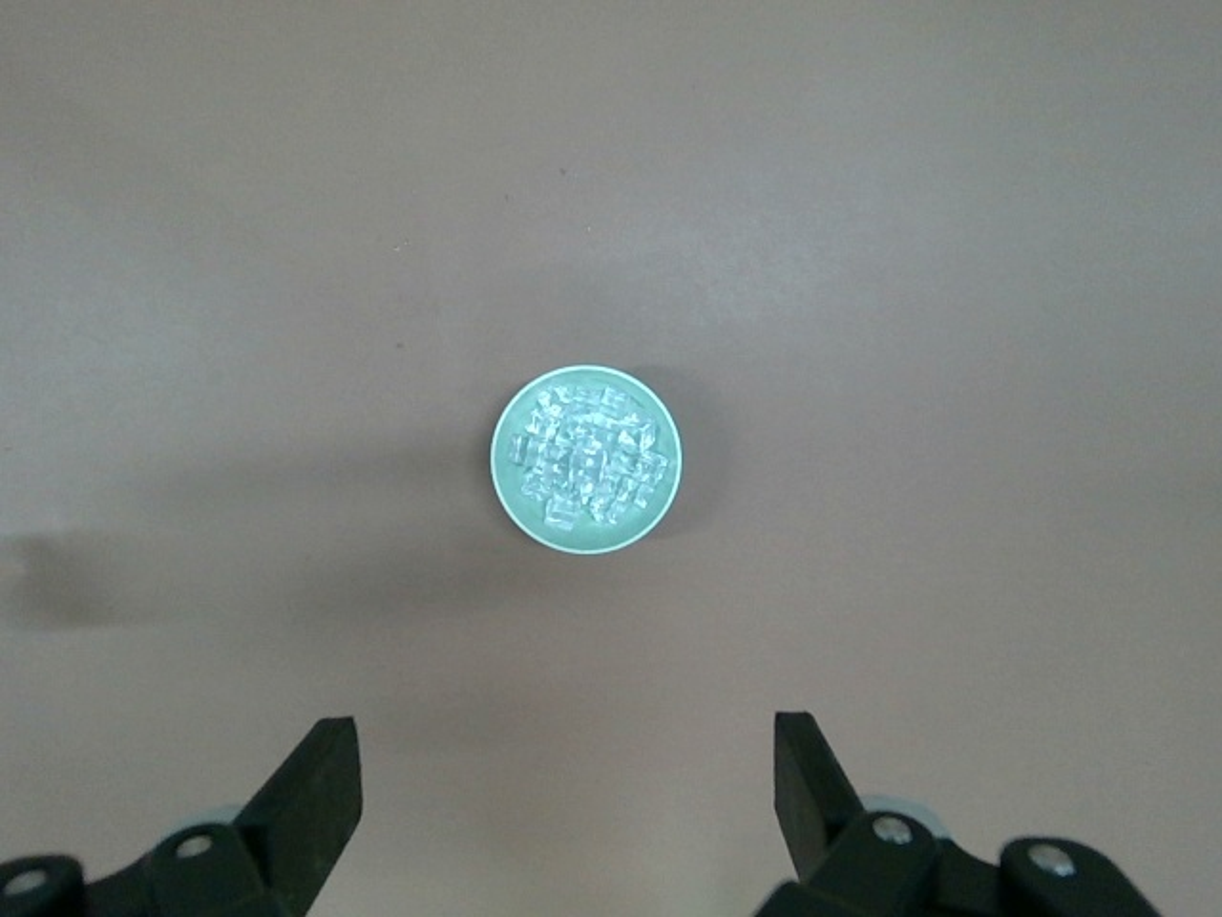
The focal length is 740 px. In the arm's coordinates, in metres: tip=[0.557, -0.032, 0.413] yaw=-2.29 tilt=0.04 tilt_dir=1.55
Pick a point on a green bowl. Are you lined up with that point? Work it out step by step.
Green bowl: at (587, 539)
Where the gripper would land: (610, 468)
Gap right in the picture ≈ -0.018 m
Gap up in the picture ≈ -0.053 m
Picture right, in the arm's axes = (cos(yaw), sin(yaw)) = (cos(-2.29), sin(-2.29)) = (-0.659, -0.752)
Picture up, in the arm's axes = (-sin(yaw), cos(yaw)) = (0.752, -0.659)
Move = gap right × picture right + gap up × picture up = -0.018 × (-0.659, -0.752) + (-0.053) × (0.752, -0.659) = (-0.028, 0.048) m
Goal = tip + move = (0.557, -0.032) + (-0.028, 0.048) = (0.529, 0.016) m
Distance to move = √((-0.028)² + 0.048²) = 0.056 m
Lined up (within 0.02 m)? 0.056 ≥ 0.02, so no
